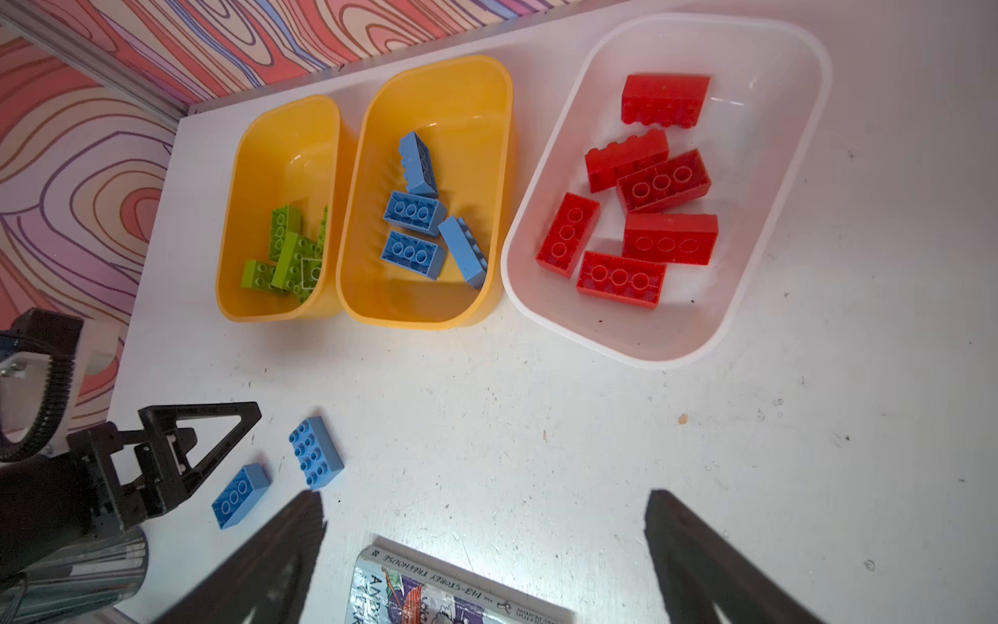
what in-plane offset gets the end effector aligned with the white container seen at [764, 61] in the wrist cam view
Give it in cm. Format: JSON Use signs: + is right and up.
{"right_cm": 21.4, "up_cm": 12.5}
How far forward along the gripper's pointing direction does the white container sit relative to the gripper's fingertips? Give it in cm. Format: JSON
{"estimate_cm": 24.4}
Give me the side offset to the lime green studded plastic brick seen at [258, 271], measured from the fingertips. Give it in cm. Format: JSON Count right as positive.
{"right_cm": -25.5}
